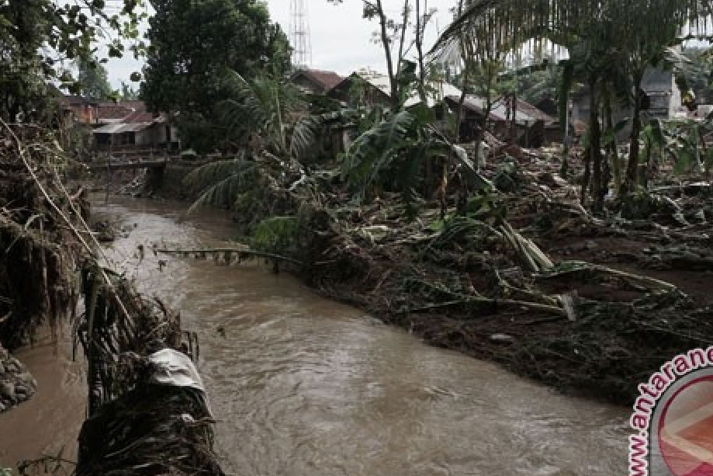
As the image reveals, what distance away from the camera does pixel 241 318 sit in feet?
26.2

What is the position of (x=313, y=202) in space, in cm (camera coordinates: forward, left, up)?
(1001, 74, 61)

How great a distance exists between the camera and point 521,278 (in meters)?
7.46

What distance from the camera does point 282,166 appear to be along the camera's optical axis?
12788 mm

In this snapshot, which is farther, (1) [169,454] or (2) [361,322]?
(2) [361,322]

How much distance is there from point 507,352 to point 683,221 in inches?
175

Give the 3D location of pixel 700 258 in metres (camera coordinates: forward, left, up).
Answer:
(7.00, -4.02, -0.23)

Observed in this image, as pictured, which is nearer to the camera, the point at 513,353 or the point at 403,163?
the point at 513,353

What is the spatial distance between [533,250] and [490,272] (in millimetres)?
737

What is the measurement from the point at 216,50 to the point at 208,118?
271 centimetres

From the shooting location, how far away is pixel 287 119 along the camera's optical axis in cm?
1441

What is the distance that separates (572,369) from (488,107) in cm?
698

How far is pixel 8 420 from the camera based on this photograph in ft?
15.5

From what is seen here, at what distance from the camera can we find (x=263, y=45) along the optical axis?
23.6 meters

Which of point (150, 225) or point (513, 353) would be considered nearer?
point (513, 353)

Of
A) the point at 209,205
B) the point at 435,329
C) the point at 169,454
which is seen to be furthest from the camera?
the point at 209,205

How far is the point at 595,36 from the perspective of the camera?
18.6ft

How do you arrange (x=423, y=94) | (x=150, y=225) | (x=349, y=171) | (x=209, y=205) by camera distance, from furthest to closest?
(x=209, y=205), (x=150, y=225), (x=423, y=94), (x=349, y=171)

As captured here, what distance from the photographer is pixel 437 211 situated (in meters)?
11.3

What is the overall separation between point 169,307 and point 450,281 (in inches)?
155

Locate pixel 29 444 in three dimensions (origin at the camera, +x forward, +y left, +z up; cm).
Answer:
(449, 249, -156)

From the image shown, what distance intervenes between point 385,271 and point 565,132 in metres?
4.38

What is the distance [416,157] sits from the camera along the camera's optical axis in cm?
883
